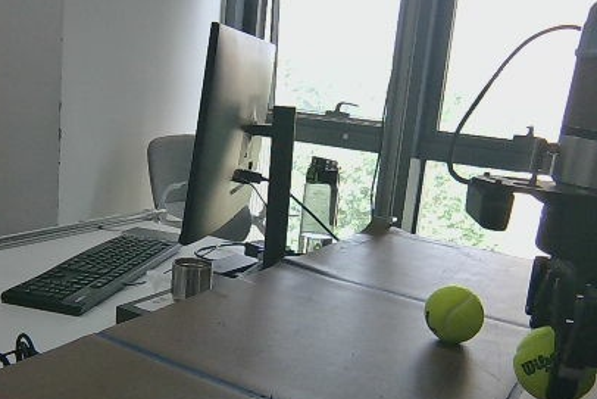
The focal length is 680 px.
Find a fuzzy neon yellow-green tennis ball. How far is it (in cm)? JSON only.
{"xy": [455, 317], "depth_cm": 77.7}
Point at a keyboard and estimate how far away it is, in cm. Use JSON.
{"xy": [75, 284], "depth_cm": 114.4}
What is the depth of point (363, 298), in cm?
94.2
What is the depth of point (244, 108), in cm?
116.4
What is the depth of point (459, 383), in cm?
69.4
